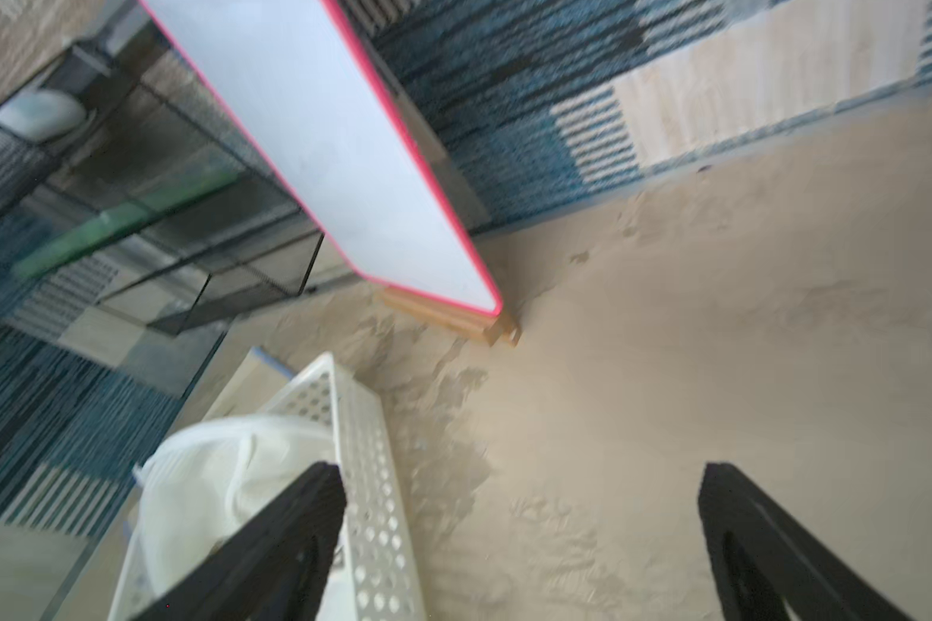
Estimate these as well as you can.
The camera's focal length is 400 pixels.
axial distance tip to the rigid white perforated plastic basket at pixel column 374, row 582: 4 inches
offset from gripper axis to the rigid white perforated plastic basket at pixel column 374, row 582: left by 4 inches and down by 9 inches
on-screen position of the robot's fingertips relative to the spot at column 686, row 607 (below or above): above
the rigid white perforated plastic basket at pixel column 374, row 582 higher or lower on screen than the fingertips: lower
